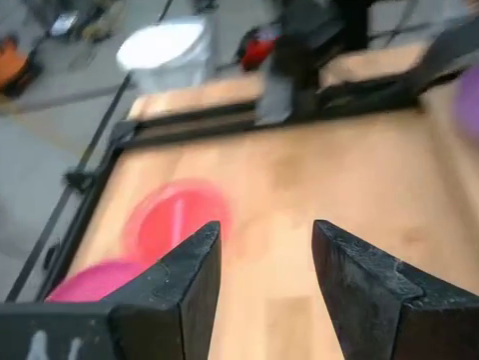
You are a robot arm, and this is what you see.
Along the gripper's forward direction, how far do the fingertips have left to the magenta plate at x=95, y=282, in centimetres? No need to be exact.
26 cm.
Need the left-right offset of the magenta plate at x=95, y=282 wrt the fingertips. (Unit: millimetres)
Left 201 mm.
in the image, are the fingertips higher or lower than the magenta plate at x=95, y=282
Higher.
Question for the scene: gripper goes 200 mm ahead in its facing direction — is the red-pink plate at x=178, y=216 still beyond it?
Yes.
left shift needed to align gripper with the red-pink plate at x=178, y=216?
Yes.
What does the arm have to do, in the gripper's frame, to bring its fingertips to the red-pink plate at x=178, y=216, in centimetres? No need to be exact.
Left 10 cm, down 15 cm, forward 34 cm.
